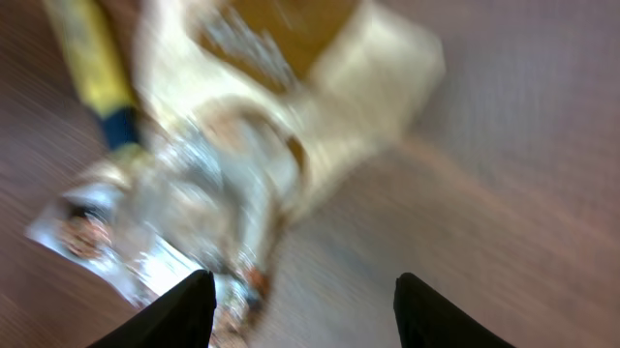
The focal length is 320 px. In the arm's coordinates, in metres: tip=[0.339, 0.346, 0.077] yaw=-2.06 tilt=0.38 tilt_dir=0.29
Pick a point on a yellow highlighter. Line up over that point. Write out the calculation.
Yellow highlighter: at (76, 14)
Spot straight below the gripper: (349, 211)
Gap right in the image ≈ -0.170 m
Gap up in the image ≈ 0.116 m
Image right, in the arm's axes = (cos(yaw), sin(yaw)) = (cos(-2.06), sin(-2.06)) = (-0.470, -0.883)
Image up, in the arm's axes = (-sin(yaw), cos(yaw)) = (0.883, -0.470)
Move = gap right · image right + gap up · image up = -0.170 · (-0.470, -0.883) + 0.116 · (0.883, -0.470) = (0.182, 0.096) m
New position = tip + move = (0.339, 0.346) + (0.182, 0.096) = (0.521, 0.442) m
Distance to move = √(0.182² + 0.096²) = 0.206 m
Lined up to begin with (within 0.02 m)? 0.206 ≥ 0.02, so no
